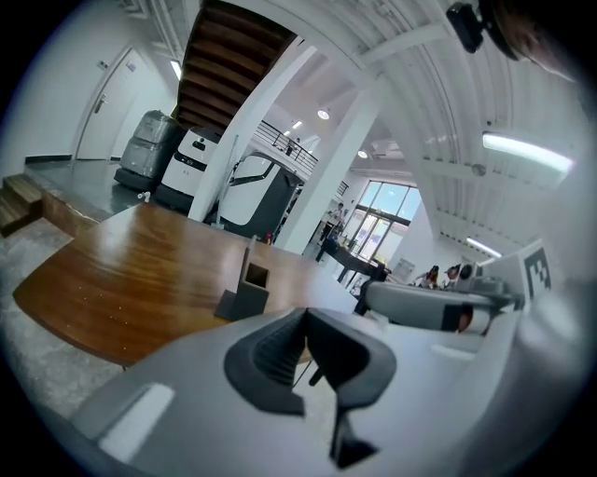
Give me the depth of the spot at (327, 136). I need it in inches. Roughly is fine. Looks like 188 inches.
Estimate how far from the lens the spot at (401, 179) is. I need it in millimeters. Depth: 5029 millimeters.
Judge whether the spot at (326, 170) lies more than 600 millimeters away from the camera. yes
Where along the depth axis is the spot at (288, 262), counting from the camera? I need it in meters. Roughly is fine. The spot at (288, 262) sits about 0.65 meters away.
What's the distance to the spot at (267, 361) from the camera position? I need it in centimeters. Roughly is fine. The camera is 6 centimeters from the spot at (267, 361).
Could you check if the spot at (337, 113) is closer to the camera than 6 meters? yes
